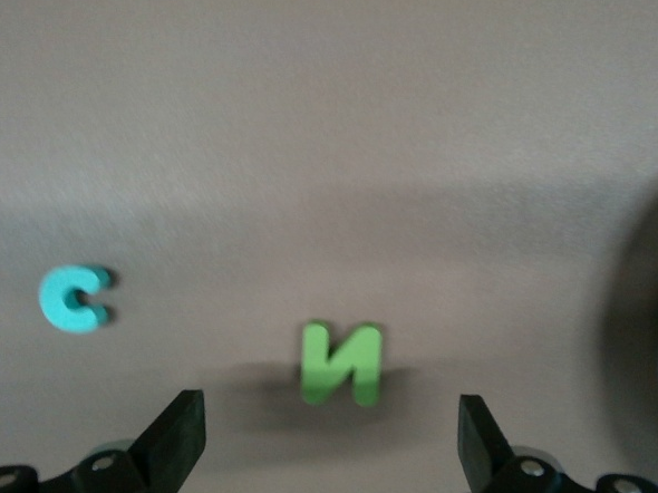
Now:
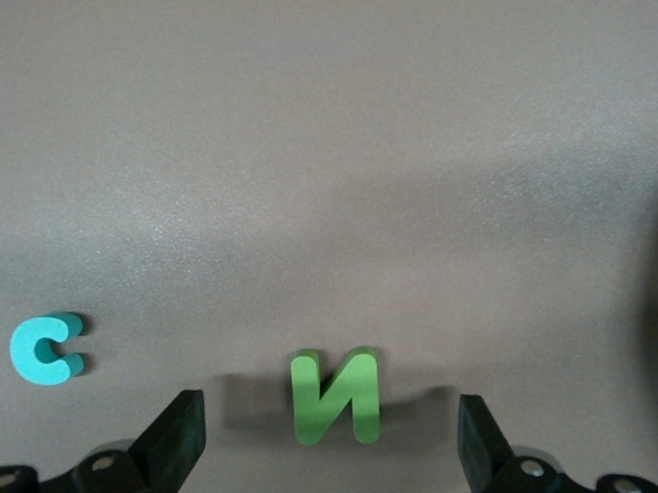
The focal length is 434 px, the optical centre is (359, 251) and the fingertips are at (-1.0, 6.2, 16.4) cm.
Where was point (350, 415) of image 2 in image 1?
[351, 381]
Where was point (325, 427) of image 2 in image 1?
[328, 390]
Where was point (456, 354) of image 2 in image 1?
[448, 335]
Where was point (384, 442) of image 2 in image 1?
[379, 407]
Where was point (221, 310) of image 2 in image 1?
[242, 277]
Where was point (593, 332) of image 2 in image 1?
[564, 327]
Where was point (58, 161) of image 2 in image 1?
[100, 124]
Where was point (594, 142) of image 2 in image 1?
[584, 165]
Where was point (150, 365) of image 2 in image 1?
[170, 321]
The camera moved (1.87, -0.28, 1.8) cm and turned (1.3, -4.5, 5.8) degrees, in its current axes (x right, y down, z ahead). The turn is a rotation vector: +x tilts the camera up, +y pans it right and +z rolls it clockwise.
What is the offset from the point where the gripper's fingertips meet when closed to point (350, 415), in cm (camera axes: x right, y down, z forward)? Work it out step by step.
Match in image 1: (351, 381)
Lens distortion: small
Without the rotation = (351, 381) rotated by (-1.3, 4.5, -5.8) degrees = (399, 391)
Disparity in x = 399 − 350 = 49 px
Pixels from centre = 399 − 359 = 40 px
Depth = (focal length × move right − pixels from centre × move ahead) ÷ disparity = (434 × 1.87 − 40 × 1.8) ÷ 49 = (811.58 − 72) ÷ 49 = 739.58 ÷ 49 = 15.1 cm
Right of the camera = (x − centre x) × depth ÷ focal length = (350 − 359) × 15.1 ÷ 434 = -0.3 cm
Down from the camera = (y − centre y) × depth ÷ focal length = (415 − 251) × 15.1 ÷ 434 = 5.7 cm
From the fingertips = (right, down, depth) − fingertips = (-0.3, 5.7, 15.1) − (-1.0, 6.2, 16.4) = (0.7, -0.5, -1.3) cm
Between the fingers? yes
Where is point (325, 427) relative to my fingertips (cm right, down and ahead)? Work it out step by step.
Match in image 1: (328, 390)
Lens distortion: small
Without the rotation = (328, 390) rotated by (-1.3, 4.5, -5.8) degrees = (377, 401)
Disparity in x = 377 − 325 = 52 px
Pixels from centre = 377 − 359 = 18 px
Depth = (focal length × move right − pixels from centre × move ahead) ÷ disparity = (434 × 1.87 − 18 × 1.8) ÷ 52 = (811.58 − 32.4) ÷ 52 = 779.18 ÷ 52 = 15.0 cm
Right of the camera = (x − centre x) × depth ÷ focal length = (325 − 359) × 15.0 ÷ 434 = -1.2 cm
Down from the camera = (y − centre y) × depth ÷ focal length = (427 − 251) × 15.0 ÷ 434 = 6.1 cm
From the fingertips = (right, down, depth) − fingertips = (-1.2, 6.1, 15.0) − (-1.0, 6.2, 16.4) = (-0.2, -0.1, -1.4) cm
Between the fingers? yes
